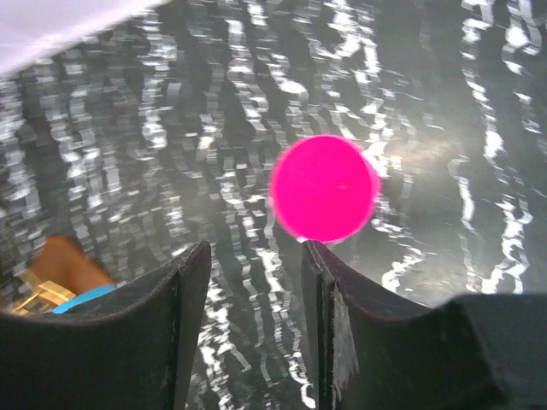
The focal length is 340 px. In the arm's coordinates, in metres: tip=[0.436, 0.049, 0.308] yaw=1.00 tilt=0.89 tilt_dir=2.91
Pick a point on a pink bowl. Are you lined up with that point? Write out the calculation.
Pink bowl: pixel (323, 184)
Going straight down, the gripper lands at: (319, 221)
Offset right in the image ≈ 0.003 m
Offset up in the image ≈ 0.029 m
Image right, in the arm's axes = (cos(yaw), sin(yaw)) = (cos(1.00), sin(1.00)) = (0.540, 0.841)
Image up, in the arm's axes = (-sin(yaw), cos(yaw)) = (-0.841, 0.540)
Move = offset right * image right + offset up * image up = 0.003 * (0.540, 0.841) + 0.029 * (-0.841, 0.540) = (-0.023, 0.018) m
New position = tip + move = (0.436, 0.049) + (-0.023, 0.018) = (0.413, 0.067) m
Length of the move = sqrt((-0.023)^2 + 0.018^2) = 0.029 m
Lined up (within 0.02 m)? 0.029 >= 0.02, so no
